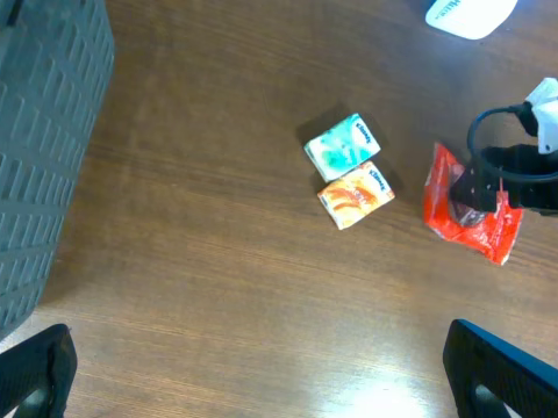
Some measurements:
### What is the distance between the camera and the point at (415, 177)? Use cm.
Roughly 49.7 cm

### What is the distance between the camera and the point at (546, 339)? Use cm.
Roughly 51.3 cm

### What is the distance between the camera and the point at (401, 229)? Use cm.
Roughly 48.8 cm

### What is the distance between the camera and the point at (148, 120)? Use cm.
Roughly 44.3 cm

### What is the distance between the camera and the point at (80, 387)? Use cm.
Roughly 41.0 cm

